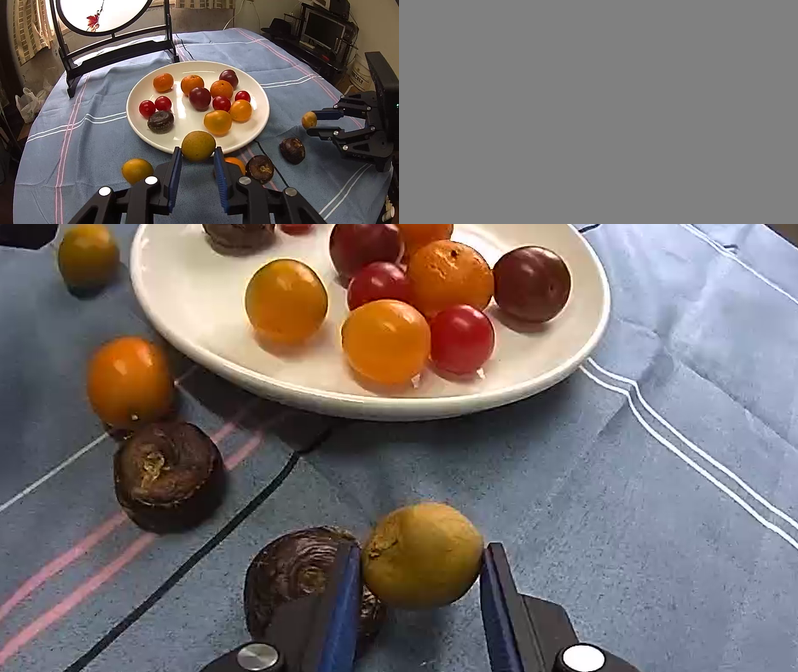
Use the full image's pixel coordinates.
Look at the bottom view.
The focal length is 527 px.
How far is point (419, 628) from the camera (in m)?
0.163
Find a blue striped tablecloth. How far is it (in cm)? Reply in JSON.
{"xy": [718, 443], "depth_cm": 25.3}
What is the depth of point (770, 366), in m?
0.315
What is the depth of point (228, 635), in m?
0.151
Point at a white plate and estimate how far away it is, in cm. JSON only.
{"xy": [164, 273], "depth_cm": 23.5}
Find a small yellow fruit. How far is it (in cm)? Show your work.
Position in the image: (424, 553)
Edges: (363, 555), (482, 555)
Apparent size = 482 − 363 = 119 px
Physical size ≈ 2.7 cm
Distance from the camera = focal length × physical size / apparent size = 527 × 2.7 / 119 = 12.0 cm
